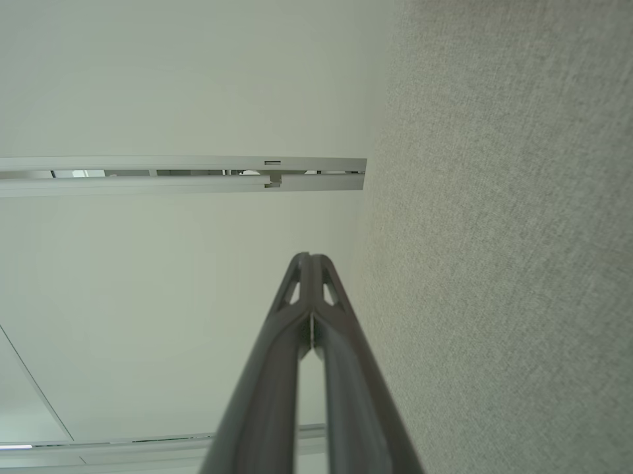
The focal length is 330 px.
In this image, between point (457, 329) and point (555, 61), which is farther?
point (457, 329)

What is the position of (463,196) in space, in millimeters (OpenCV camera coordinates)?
(89, -24, 201)

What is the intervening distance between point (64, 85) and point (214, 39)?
0.911 feet

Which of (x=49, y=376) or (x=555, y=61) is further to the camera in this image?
(x=49, y=376)

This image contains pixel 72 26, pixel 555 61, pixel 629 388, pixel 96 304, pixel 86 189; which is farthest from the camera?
pixel 96 304

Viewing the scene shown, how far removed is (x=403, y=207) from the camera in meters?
0.284

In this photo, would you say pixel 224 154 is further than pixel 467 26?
Yes

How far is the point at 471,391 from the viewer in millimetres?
200

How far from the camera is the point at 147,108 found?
0.587m

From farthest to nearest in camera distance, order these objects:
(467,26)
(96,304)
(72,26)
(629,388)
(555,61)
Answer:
(96,304) > (72,26) > (467,26) > (555,61) > (629,388)

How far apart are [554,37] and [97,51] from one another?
0.657 m

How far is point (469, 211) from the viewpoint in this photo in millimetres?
195

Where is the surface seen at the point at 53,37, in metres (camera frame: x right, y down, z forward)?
(-0.438, -0.334, 0.505)

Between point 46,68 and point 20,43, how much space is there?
0.166 ft

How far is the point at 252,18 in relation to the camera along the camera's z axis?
551 millimetres

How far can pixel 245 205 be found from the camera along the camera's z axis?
2.330 feet

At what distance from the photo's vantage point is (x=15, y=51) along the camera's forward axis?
1.653ft

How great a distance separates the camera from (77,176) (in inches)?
24.14

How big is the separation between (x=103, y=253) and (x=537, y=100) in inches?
31.09

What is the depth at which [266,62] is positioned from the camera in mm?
589

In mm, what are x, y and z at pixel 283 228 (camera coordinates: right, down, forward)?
(-76, -18, 754)

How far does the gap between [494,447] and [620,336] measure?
106 mm

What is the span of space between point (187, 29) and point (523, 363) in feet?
2.118
